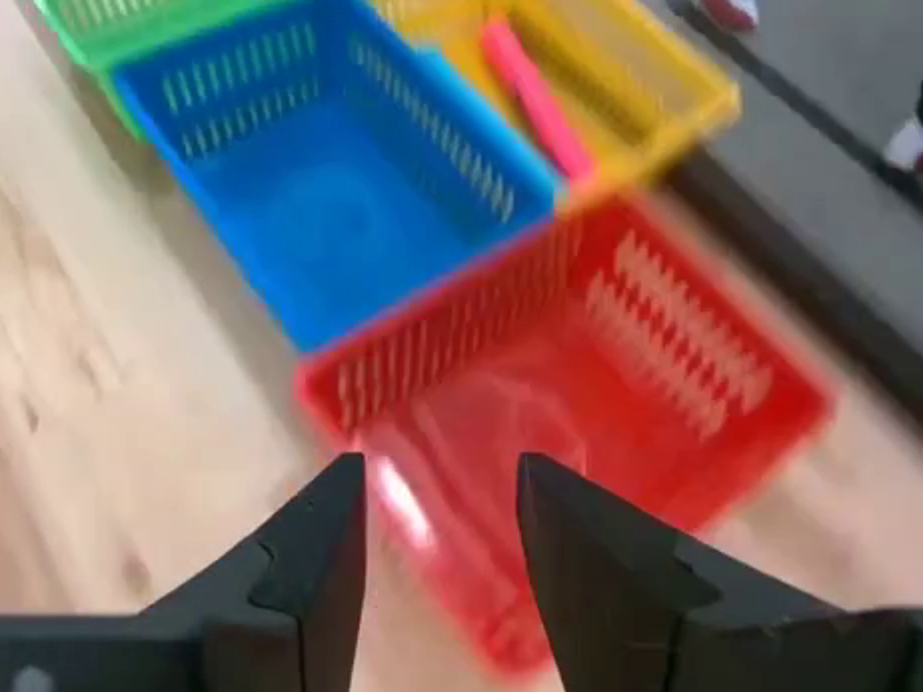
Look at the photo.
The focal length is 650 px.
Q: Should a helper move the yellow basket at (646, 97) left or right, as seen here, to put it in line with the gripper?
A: Left
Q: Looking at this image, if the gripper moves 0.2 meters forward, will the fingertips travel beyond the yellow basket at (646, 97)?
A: No
